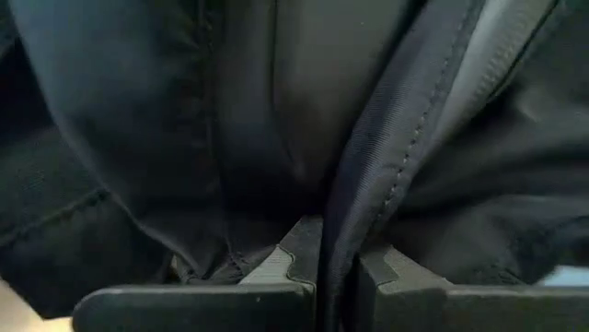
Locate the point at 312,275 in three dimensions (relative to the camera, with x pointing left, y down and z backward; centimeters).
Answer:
(-0.3, 2.2, -6.0)

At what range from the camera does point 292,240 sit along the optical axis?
0.076 m

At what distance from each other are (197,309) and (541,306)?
0.133ft

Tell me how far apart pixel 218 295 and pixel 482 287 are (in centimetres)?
3.1

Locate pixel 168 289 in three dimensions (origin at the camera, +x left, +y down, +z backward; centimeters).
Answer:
(1.4, 1.4, -3.3)

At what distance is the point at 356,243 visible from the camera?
2.92 inches

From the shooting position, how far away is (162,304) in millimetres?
34

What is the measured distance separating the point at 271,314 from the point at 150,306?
0.014 metres

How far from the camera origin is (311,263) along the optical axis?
0.212ft

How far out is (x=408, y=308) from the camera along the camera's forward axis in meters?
0.046

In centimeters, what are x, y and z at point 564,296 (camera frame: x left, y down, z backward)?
(-3.1, 1.5, -3.5)

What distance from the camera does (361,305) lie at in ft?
0.214

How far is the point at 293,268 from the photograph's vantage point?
0.204ft

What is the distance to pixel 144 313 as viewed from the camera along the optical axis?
0.111ft

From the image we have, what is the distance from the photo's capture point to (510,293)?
3.4 cm
